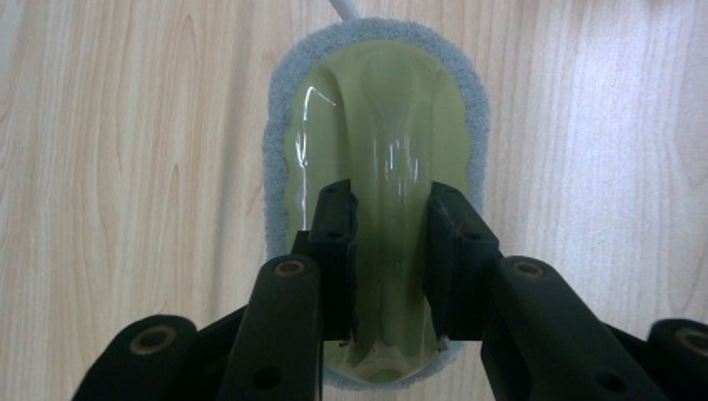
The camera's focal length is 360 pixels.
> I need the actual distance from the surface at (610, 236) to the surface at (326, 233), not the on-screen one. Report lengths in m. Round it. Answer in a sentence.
It comes to 0.16 m.
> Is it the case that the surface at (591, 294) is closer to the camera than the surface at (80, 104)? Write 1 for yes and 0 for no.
1
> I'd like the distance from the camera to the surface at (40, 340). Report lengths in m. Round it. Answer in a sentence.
Its depth is about 0.27 m.
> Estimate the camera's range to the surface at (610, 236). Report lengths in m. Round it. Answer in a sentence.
I'd estimate 0.17 m.
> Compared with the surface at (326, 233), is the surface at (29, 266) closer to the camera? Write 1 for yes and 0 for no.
0
